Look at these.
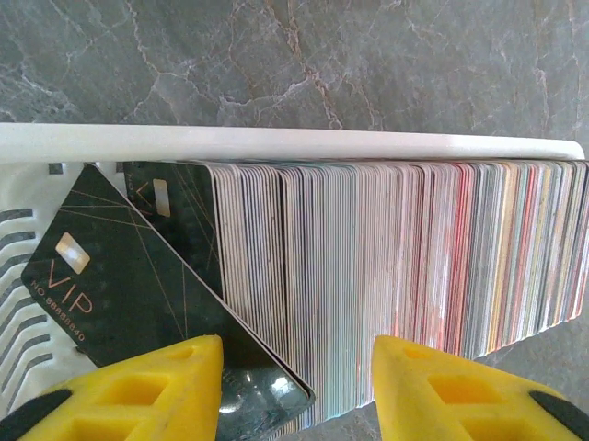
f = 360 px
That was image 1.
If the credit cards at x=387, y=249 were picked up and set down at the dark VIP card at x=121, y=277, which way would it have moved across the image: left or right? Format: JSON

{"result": "left"}

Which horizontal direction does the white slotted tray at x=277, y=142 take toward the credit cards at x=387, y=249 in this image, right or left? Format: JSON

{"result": "right"}

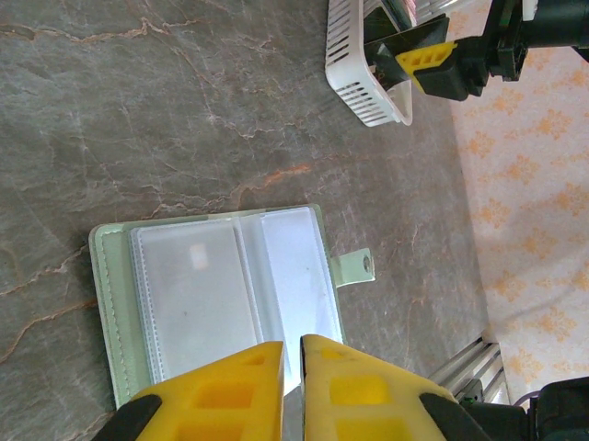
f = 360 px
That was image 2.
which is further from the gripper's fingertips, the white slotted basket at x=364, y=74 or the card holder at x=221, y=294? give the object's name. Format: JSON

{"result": "white slotted basket"}

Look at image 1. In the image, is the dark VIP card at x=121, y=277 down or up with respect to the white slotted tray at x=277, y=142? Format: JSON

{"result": "down"}

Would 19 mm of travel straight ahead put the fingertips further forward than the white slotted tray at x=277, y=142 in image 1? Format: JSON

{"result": false}

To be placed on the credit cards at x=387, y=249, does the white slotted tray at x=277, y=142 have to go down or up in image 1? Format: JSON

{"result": "down"}

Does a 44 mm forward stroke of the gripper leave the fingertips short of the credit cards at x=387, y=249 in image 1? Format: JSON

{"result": false}

